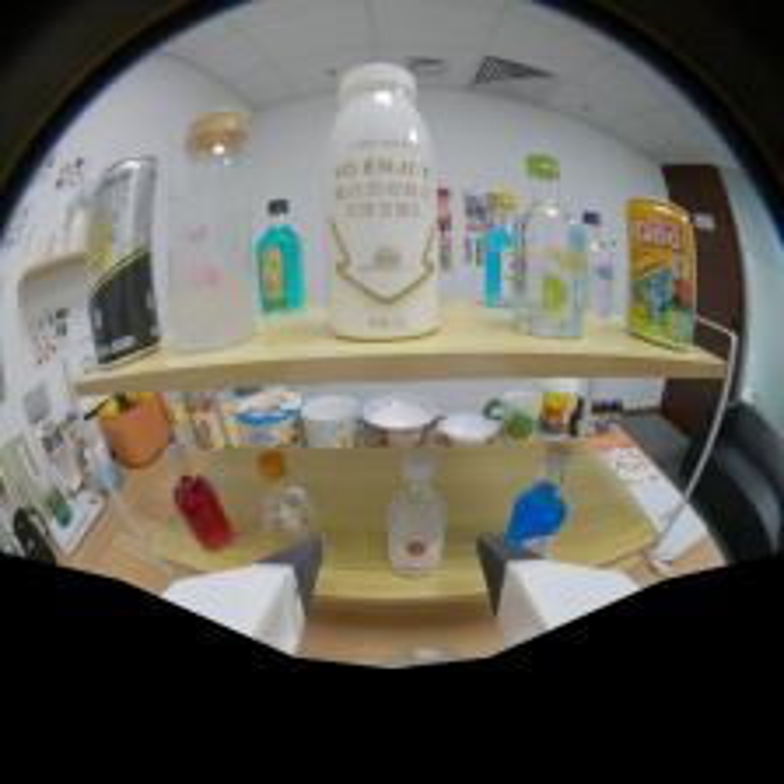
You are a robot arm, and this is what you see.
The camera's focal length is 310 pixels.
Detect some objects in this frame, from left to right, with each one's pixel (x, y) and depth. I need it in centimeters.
1. red liquid bottle: [197, 502], 18.6 cm
2. clear bottle: [211, 274], 11.8 cm
3. teal green bottle: [278, 253], 20.9 cm
4. clear bottle: [288, 516], 17.7 cm
5. white cup: [327, 421], 56.3 cm
6. white yogurt bottle: [379, 162], 9.4 cm
7. white bowl: [400, 418], 60.8 cm
8. clear bottle: [418, 519], 17.2 cm
9. white bowl: [460, 428], 63.0 cm
10. clear bottle: [498, 243], 20.3 cm
11. blue liquid bottle: [537, 516], 17.3 cm
12. glass bottle green cap: [537, 162], 10.4 cm
13. clear bottle: [547, 239], 11.2 cm
14. clear bottle: [600, 260], 19.4 cm

